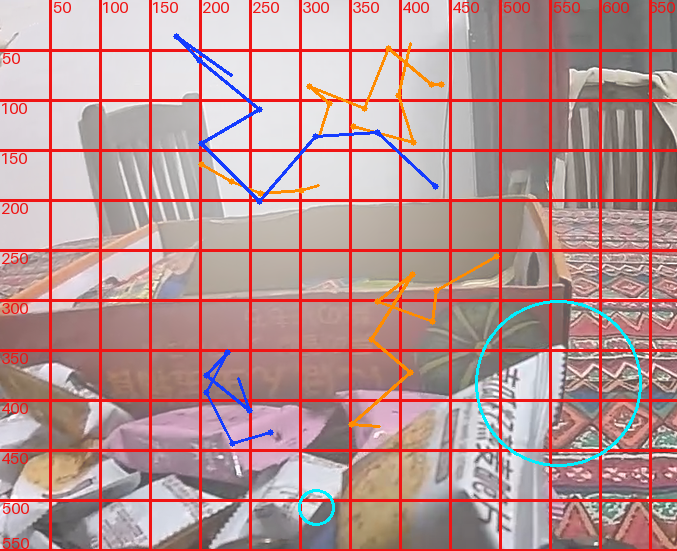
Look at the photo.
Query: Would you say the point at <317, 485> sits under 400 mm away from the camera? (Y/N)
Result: Y
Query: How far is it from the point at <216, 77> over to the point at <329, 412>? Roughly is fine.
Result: 1427 mm
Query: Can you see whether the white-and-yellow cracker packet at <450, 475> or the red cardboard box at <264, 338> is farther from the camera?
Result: The red cardboard box
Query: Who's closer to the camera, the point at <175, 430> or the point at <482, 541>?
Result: The point at <482, 541>
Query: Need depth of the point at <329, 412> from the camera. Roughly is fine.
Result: 277 mm
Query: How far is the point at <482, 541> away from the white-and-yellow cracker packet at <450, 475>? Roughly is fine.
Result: 13 mm
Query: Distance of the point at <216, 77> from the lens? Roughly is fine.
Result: 1530 mm
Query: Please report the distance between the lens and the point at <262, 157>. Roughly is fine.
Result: 1790 mm
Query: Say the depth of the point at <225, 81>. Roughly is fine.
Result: 1581 mm
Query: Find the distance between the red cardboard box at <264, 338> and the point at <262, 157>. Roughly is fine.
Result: 1573 mm
